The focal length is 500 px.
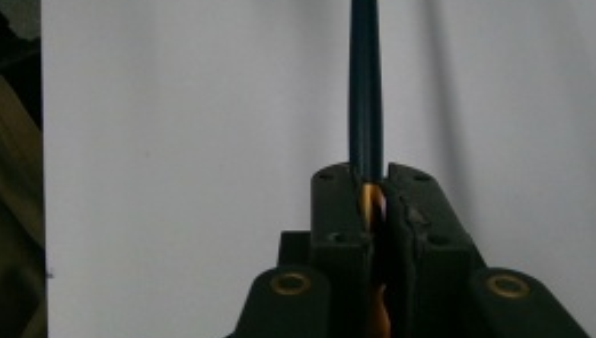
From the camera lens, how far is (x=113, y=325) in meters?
0.181

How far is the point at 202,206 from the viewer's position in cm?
18.6

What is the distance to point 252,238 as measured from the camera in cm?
17.9

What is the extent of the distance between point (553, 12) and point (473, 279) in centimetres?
14.9

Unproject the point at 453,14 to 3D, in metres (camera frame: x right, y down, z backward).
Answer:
(0.059, -0.059, -0.186)

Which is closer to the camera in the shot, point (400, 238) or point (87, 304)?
point (400, 238)

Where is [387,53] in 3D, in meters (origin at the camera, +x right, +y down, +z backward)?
(0.034, -0.044, -0.188)

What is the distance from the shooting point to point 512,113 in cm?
17.1

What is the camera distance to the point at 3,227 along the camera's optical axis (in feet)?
0.942

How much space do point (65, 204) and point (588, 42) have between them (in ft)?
0.675

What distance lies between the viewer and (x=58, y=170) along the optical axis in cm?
20.4

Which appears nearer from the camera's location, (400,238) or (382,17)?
(400,238)

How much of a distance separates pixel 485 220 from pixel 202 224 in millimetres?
100

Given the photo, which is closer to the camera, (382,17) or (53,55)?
(382,17)

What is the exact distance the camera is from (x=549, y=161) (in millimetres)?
164

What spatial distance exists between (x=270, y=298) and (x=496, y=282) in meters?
0.032

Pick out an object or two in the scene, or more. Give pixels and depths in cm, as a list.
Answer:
- handle [366,39]: 10.5 cm

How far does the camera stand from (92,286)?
0.186 meters
